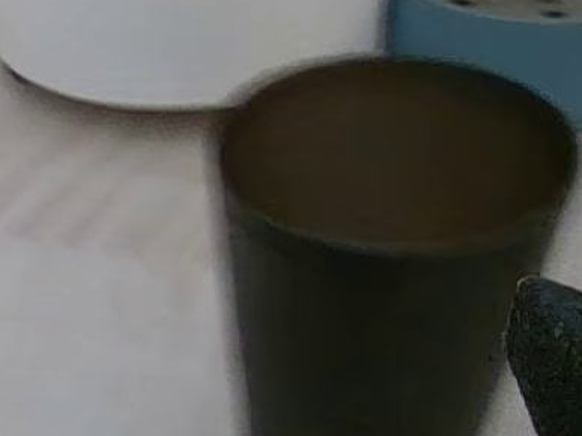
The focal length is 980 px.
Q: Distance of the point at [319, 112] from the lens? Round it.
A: 10 inches
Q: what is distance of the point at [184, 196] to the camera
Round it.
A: 17 inches
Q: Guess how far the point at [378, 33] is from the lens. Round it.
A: 19 inches
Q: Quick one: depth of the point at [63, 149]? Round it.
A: 18 inches
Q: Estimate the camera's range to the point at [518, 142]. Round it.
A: 9 inches
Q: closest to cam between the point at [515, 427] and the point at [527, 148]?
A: The point at [527, 148]
